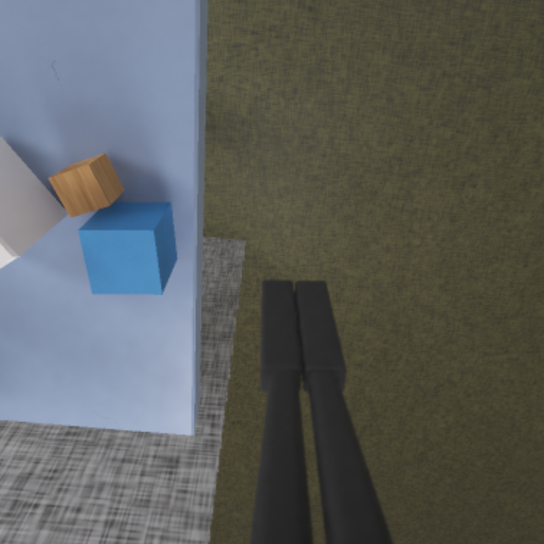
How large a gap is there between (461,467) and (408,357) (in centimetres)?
64.4

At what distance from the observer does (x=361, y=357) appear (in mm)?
1437

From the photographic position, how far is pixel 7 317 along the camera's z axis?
27.0 cm

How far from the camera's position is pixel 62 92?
0.630 ft

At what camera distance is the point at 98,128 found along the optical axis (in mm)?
202

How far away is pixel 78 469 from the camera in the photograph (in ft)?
1.875

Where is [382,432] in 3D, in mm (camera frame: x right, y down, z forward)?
(419, 604, 1639)

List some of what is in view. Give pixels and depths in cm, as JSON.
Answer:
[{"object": "block", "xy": [87, 184], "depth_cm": 19.5}, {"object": "cube", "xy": [130, 248], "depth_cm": 19.8}]

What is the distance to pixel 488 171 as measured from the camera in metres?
1.081

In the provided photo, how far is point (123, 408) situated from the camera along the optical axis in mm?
317

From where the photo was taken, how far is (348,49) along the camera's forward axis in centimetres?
91.1

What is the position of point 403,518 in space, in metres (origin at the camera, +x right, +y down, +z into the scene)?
(0.575, 1.072, 1.935)
